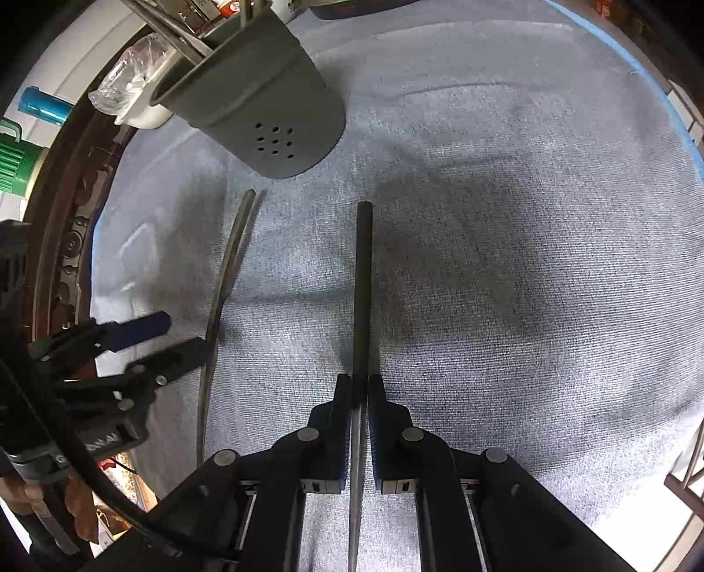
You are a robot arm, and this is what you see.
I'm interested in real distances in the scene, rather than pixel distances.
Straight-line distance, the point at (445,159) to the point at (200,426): 0.241 metres.
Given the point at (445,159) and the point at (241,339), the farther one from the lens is the point at (241,339).
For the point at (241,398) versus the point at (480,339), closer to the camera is the point at (480,339).
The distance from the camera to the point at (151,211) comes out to 0.231 metres.
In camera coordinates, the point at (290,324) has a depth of 0.145 metres.
